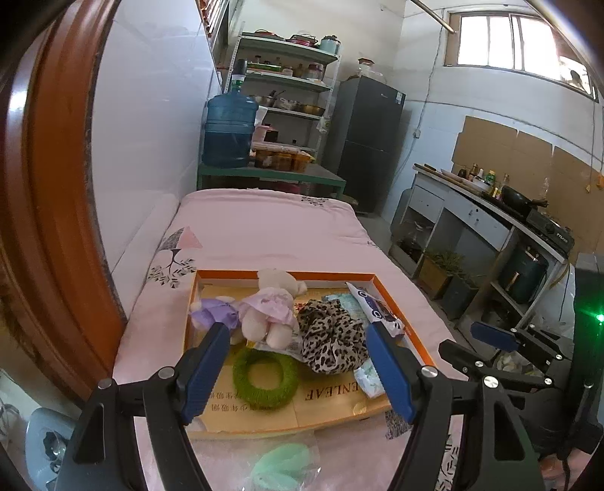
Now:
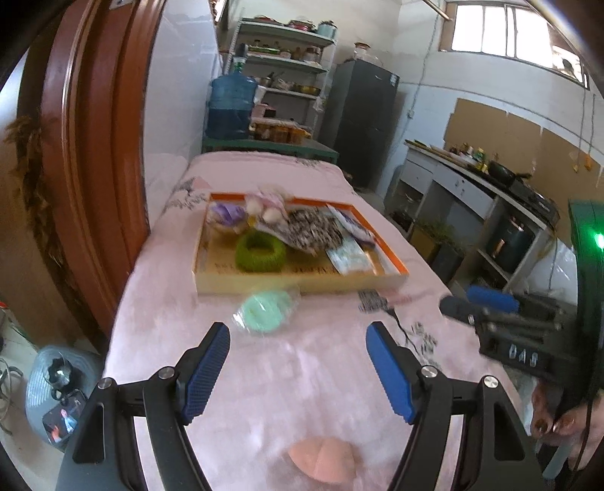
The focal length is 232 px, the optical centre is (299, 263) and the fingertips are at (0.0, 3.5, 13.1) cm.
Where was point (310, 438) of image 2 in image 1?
out of view
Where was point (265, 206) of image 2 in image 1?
[270, 323]
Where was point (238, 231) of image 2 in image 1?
[234, 342]
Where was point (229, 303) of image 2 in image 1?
[232, 454]
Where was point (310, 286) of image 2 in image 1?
[330, 424]
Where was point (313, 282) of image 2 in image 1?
[334, 423]
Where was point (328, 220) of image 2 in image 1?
[354, 328]
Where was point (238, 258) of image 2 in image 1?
[238, 388]
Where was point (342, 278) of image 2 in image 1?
[367, 401]
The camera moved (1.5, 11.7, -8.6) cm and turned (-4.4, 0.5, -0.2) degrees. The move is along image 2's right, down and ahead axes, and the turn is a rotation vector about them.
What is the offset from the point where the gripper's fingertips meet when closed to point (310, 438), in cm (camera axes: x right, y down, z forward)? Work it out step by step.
Same point in image 1: out of view, so can't triangulate
Depth by eye ≈ 14.8 cm
Right of the camera ≈ 0.9 cm
Down from the camera ≈ 14.0 cm
Offset = (right, down, depth) − fingertips = (0.9, 14.0, 14.8) − (0.0, 3.5, 13.1) = (0.9, 10.5, 1.7) cm
Between the fingers? no
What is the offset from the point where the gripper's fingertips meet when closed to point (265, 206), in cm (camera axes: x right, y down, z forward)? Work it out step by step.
Same point in image 1: (270, 323)
Lens distortion: small
With the camera's turn undone = (270, 323) rotated by (4.4, -0.5, 0.2) degrees = (268, 304)
Shift in y = 304 − 206 = 98 px
Pixels from centre = 304 − 263 = 41 px
Depth = (focal length × move down − pixels from centre × move ahead) / shift = (232 × 11.7 − 41 × (-8.6)) / 98 = (2714.4 − (-352.6)) / 98 = 3067 / 98 = 31.3 cm
Right of the camera ≈ -4.6 cm
Down from the camera ≈ -8.0 cm
Offset = (right, down, depth) − fingertips = (-4.6, -8.0, 31.3) − (0.0, 3.5, 13.1) = (-4.6, -11.5, 18.2) cm
Between the fingers? no
